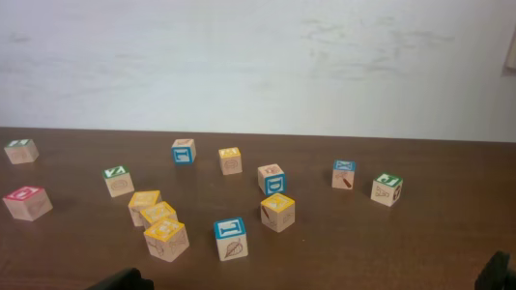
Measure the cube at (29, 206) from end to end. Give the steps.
True size ≈ 4.3 cm
Endpoints: (20, 188), (35, 218)
Size in pixels = √((35 − 20)² + (218 − 188)²) = 34 px
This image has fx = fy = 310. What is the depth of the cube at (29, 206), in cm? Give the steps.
Depth = focal length × true size / size in pixels = 310 × 4.3 / 34 = 39.2 cm
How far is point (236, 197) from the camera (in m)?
0.436
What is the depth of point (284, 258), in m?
0.337
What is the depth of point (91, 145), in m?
0.580
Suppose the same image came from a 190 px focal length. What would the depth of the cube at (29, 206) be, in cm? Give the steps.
Depth = focal length × true size / size in pixels = 190 × 4.3 / 34 = 24.0 cm
